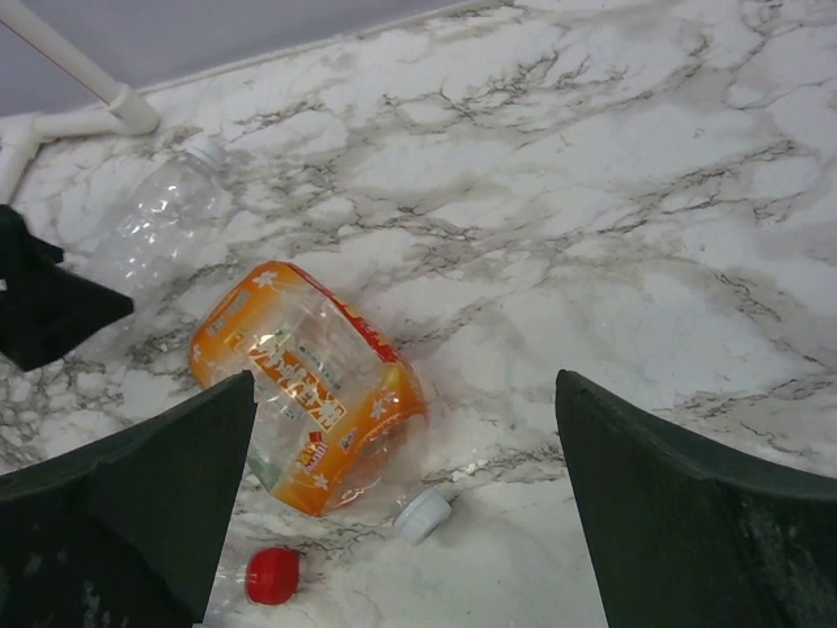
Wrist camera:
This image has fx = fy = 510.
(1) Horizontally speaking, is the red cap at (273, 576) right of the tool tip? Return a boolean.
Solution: False
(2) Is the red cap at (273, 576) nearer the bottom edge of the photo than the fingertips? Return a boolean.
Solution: True
